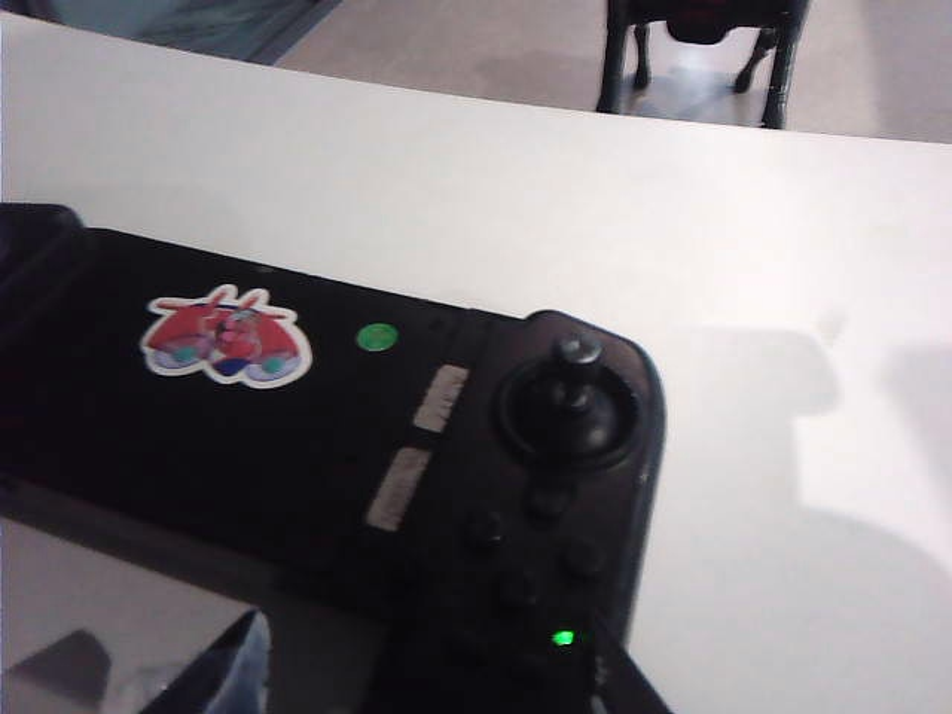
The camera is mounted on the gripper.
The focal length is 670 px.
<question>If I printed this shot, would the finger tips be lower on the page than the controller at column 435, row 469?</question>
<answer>Yes.</answer>
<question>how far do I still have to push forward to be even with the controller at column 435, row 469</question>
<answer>4.3 centimeters.</answer>
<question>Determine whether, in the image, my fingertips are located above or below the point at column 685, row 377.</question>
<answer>Below.</answer>
